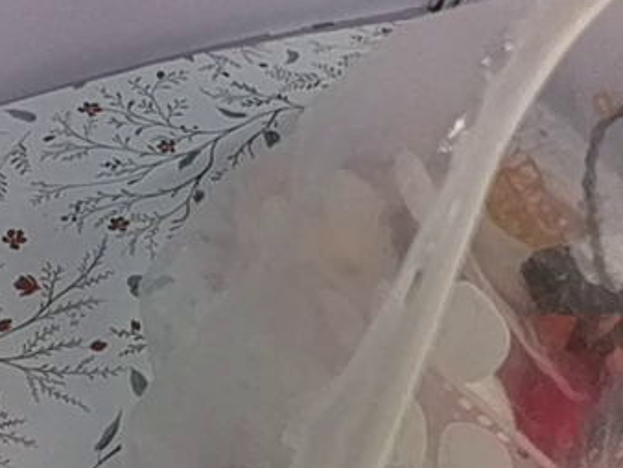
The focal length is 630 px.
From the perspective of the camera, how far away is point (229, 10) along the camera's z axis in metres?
0.592

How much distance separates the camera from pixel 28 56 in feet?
1.552

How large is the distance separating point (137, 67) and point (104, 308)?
0.278m

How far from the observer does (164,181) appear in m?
0.464

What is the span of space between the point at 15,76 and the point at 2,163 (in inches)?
3.79

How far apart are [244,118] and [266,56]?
0.105 metres

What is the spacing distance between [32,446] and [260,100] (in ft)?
1.173

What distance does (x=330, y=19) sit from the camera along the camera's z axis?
70.4 cm

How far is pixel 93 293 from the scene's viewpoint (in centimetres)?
38.6

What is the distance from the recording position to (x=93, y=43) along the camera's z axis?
0.511 meters

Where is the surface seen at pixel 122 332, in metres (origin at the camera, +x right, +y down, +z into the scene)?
(-0.117, 0.061, 0.375)

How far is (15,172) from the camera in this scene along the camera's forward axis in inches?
16.85

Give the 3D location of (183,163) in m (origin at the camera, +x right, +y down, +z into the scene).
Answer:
(-0.099, -0.056, 0.481)

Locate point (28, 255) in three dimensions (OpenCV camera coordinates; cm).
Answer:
(-18.8, 1.2, 38.9)

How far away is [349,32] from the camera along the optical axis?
678mm

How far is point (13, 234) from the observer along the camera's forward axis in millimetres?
395

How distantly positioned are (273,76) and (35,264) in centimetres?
29.8
